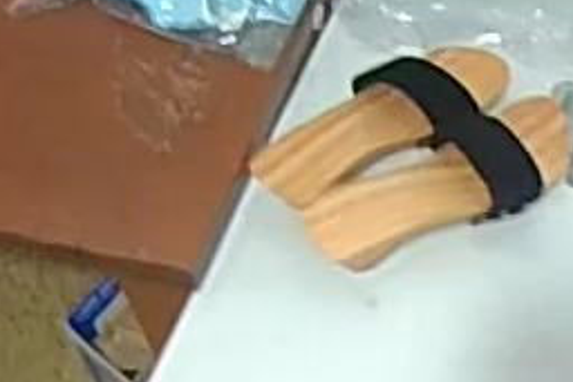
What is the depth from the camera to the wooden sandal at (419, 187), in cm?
97.9
